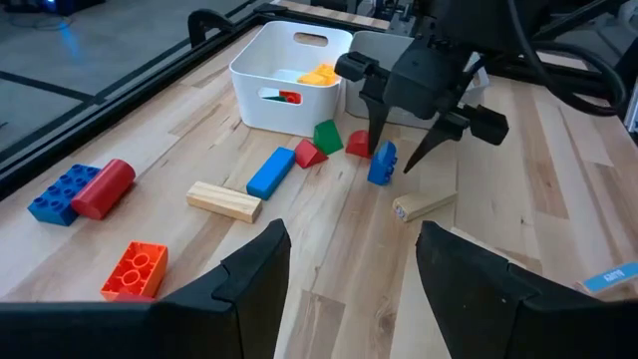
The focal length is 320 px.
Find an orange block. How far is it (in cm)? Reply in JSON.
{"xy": [136, 277], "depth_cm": 26.1}
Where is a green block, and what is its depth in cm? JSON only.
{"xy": [326, 140], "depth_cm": 41.8}
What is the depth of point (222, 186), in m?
0.367
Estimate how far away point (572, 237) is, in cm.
35.4
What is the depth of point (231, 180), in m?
0.375
